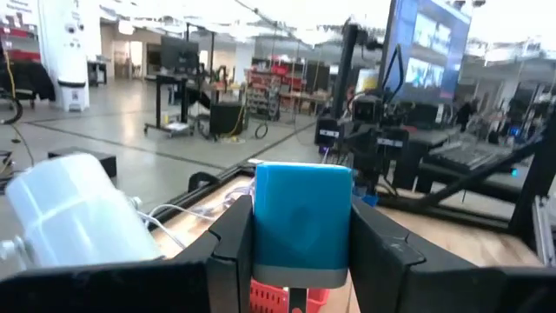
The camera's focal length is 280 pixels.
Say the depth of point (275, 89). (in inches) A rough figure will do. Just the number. 209
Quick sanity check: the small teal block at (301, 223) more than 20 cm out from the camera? no
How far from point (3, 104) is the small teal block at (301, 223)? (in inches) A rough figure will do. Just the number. 191
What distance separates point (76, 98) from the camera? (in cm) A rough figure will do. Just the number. 473
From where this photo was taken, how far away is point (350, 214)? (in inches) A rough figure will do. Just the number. 4
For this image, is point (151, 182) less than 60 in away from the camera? no
